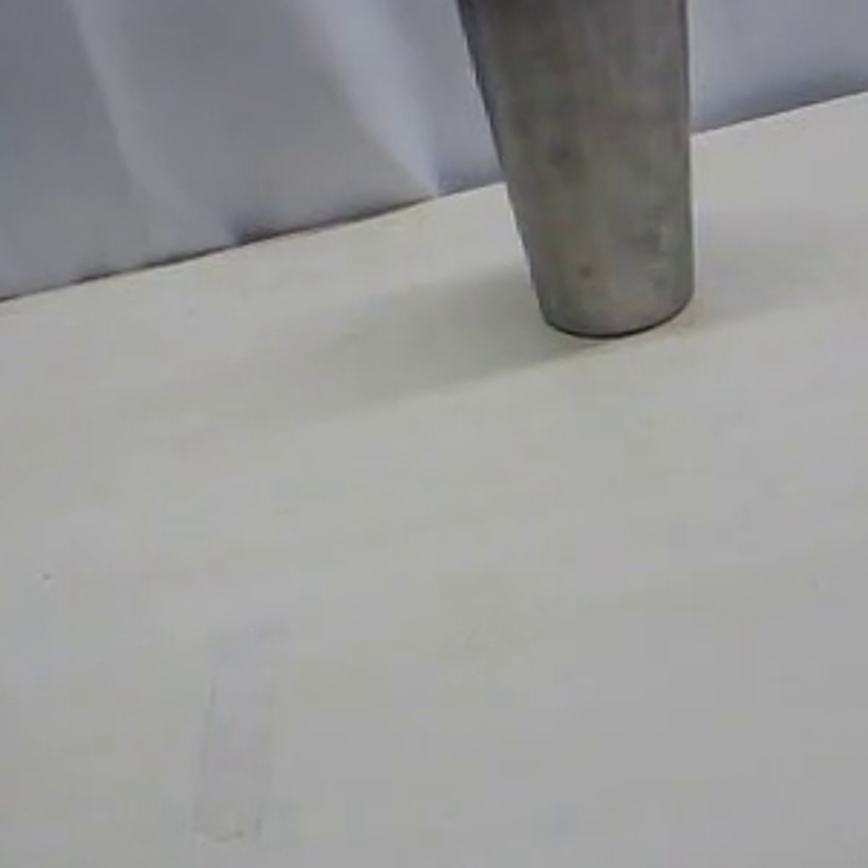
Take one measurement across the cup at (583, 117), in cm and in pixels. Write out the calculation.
True span ~ 7.3 cm
Opposite edges: (490, 118), (691, 116)
Span in the image = sqrt((691 - 490)**2 + (118 - 116)**2) = 201 px
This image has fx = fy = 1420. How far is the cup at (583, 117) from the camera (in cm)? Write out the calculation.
Distance = focal length * true span / span in the image = 1420 * 7.3 / 201 = 51.6 cm
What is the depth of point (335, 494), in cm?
49.8
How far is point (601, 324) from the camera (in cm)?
54.8
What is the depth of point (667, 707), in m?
0.378
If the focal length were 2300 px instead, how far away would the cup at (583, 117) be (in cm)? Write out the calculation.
Distance = focal length * true span / span in the image = 2300 * 7.3 / 201 = 83.5 cm
